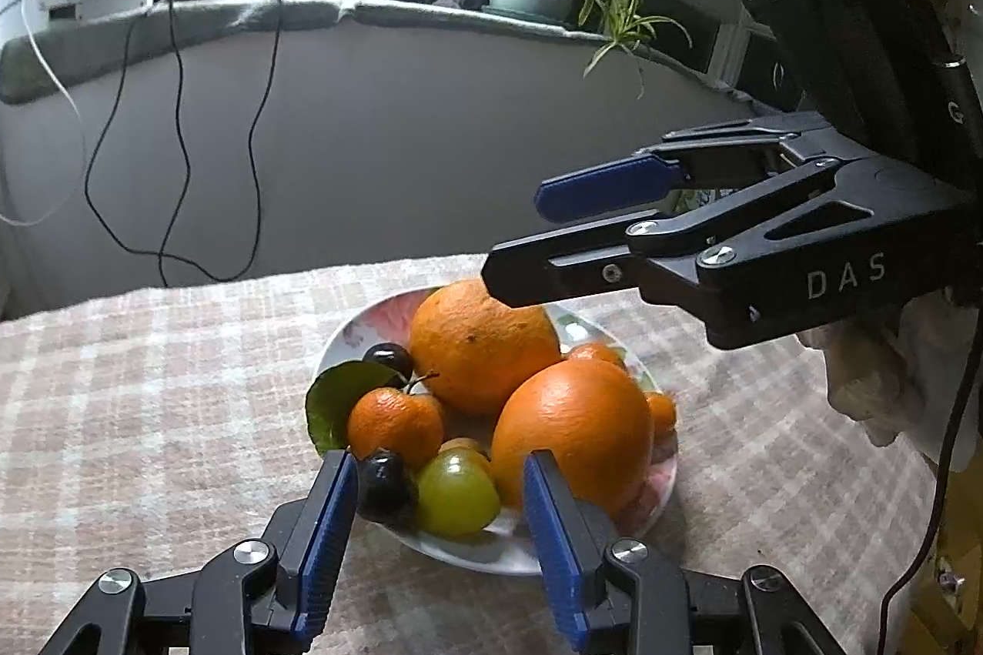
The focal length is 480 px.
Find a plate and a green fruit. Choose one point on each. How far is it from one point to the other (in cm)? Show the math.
Plate: at (503, 549), depth ~ 16.5 cm
Green fruit: at (459, 500), depth ~ 15.9 cm
Gap in the image plane ~ 2.8 cm
Depth gap = 16.5 - 15.9 = 0.6 cm
Total distance = sqrt(gap in the image plane**2 + depth gap**2) = sqrt(2.8**2 + 0.6**2) = 2.9 cm
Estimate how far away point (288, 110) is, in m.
0.489
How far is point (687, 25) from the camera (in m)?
1.435
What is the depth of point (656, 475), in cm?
19.7
